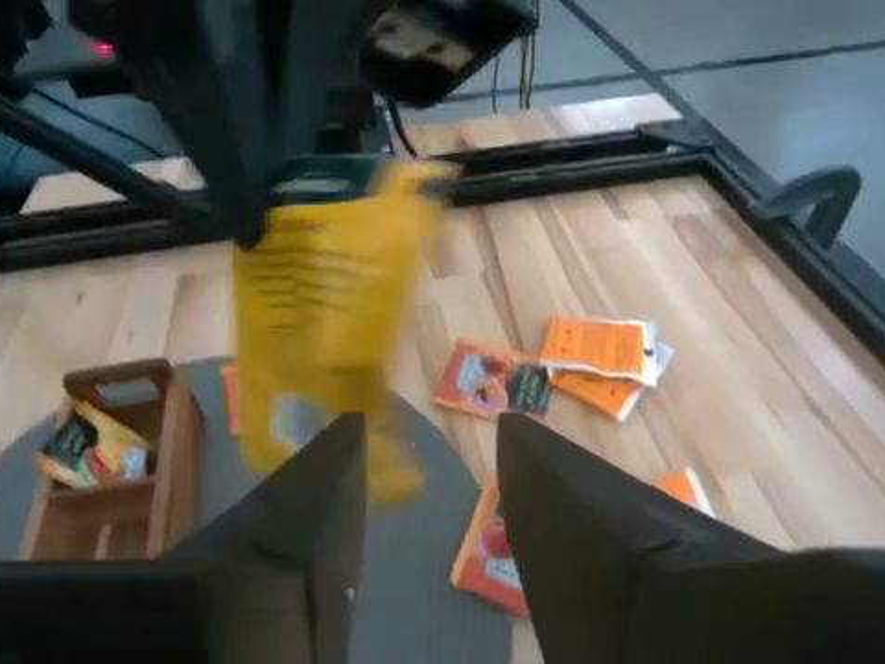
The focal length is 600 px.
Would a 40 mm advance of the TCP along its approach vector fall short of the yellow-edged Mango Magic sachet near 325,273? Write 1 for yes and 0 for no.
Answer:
0
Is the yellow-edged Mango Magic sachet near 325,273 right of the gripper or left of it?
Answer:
Left, I think.
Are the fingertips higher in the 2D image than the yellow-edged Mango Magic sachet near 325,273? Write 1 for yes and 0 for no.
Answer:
0.
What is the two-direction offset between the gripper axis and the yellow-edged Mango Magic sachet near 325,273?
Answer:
It's 22 mm to the left and 24 mm up in the gripper's frame.
